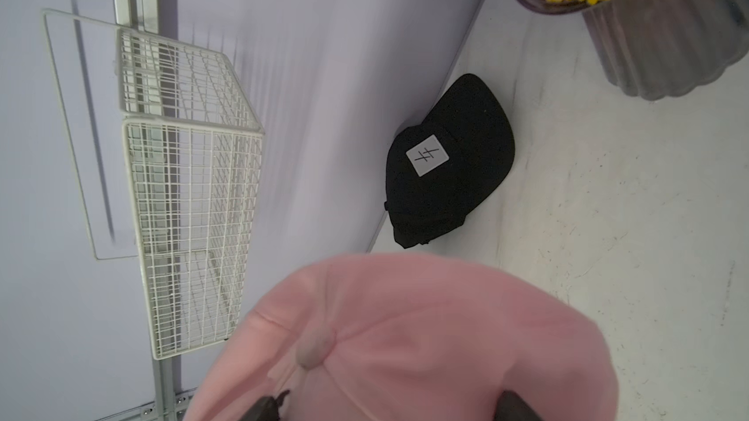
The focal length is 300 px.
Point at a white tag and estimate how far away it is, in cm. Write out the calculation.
Location: (426, 155)
Edge pixels: (412, 164), (442, 146)
Span in the image = sqrt((442 - 412)**2 + (164 - 146)**2) = 35 px
Physical span ~ 5.1 cm
Depth = focal length * physical span / span in the image = 300 * 5.1 / 35 = 43.7 cm
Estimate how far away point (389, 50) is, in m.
0.42
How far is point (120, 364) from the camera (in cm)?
55.0
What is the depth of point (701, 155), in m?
0.27
